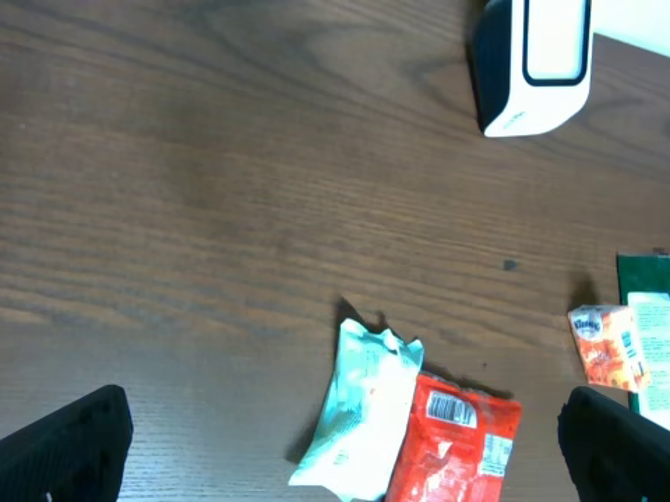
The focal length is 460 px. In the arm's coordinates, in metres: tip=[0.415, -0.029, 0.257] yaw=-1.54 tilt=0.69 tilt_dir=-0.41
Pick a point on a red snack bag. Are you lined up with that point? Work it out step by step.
Red snack bag: pixel (464, 420)
Spot straight below the gripper: (223, 347)
Offset right in the image ≈ 0.188 m
Offset up in the image ≈ -0.059 m
Image right, in the arm's axes = (cos(yaw), sin(yaw)) = (cos(-1.54), sin(-1.54)) = (0.031, -1.000)
Image up, in the arm's axes = (-sin(yaw), cos(yaw)) = (1.000, 0.031)
Move = offset right · image right + offset up · image up = 0.188 · (0.031, -1.000) + (-0.059) · (1.000, 0.031) = (-0.053, -0.190) m
New position = tip + move = (0.415, -0.029) + (-0.053, -0.190) = (0.362, -0.219) m
Length of the move = √((-0.053)² + (-0.190)²) = 0.197 m
Lined up (within 0.02 m)? 0.197 ≥ 0.02, so no
